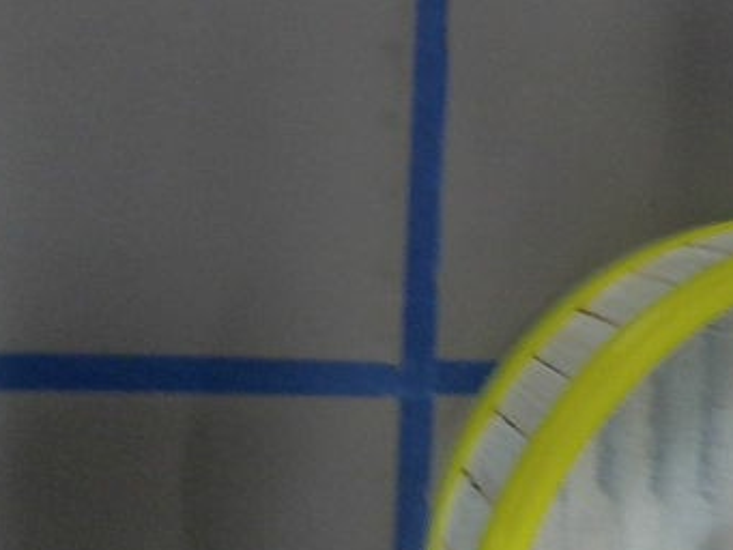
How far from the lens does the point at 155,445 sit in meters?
0.283

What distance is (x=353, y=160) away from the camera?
280 mm

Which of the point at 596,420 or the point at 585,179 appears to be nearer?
the point at 596,420

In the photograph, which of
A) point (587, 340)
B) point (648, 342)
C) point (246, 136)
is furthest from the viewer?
point (246, 136)

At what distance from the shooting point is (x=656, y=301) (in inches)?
9.19

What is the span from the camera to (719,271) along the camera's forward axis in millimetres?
230

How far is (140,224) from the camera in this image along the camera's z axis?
27.8 cm

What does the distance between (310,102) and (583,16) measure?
0.270 feet

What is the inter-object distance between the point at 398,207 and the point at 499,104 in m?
0.041

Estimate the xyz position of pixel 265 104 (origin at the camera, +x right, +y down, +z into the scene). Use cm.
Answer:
(-2.7, -4.7, 27.7)

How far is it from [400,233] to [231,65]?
0.065m

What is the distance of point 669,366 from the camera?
262 mm

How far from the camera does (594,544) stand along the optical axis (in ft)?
0.866

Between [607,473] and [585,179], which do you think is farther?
[585,179]

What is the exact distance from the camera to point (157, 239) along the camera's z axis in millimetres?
278

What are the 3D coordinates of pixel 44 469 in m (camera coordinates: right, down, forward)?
(-0.085, 0.052, 0.282)

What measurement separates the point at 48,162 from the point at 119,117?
0.071 ft

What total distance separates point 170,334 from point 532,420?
102mm

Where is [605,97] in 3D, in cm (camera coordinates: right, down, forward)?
(6.9, -5.2, 28.3)

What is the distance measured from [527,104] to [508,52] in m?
0.016

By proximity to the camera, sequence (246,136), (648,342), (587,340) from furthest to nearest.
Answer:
(246,136)
(587,340)
(648,342)

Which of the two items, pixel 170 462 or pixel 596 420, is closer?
pixel 596 420

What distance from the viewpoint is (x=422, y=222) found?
0.282 metres
